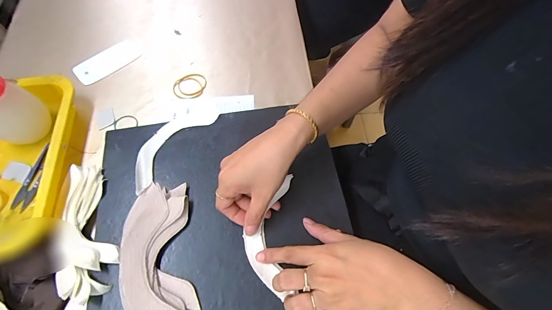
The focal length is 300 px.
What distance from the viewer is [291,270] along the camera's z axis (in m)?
0.30

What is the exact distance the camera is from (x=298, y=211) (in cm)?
38.2

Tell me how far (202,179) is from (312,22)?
534 millimetres

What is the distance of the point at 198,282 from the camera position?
1.108 feet

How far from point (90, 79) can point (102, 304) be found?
0.35 metres

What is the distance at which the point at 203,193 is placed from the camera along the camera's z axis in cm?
38.2

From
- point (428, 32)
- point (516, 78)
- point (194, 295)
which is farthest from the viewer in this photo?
point (194, 295)

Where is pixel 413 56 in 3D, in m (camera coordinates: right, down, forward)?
(0.105, -0.075, 0.231)

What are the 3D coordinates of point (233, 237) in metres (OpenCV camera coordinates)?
(-0.051, 0.099, 0.363)

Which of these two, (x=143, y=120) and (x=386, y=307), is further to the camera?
(x=143, y=120)

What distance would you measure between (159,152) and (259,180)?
16.6 cm

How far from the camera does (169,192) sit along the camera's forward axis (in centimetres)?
37.5

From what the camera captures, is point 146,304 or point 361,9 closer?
point 146,304

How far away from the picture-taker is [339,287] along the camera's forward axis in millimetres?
290

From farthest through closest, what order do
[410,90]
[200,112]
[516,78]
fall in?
1. [200,112]
2. [410,90]
3. [516,78]

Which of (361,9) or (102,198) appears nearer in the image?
(102,198)

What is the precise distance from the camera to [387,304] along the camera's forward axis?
0.28 m

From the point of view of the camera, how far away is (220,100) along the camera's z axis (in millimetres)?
477

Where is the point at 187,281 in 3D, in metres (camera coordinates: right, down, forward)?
(-0.098, 0.141, 0.336)

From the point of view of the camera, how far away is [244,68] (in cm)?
51.3

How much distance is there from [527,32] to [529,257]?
0.426 feet

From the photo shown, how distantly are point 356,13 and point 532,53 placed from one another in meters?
0.65

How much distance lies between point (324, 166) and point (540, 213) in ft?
0.86
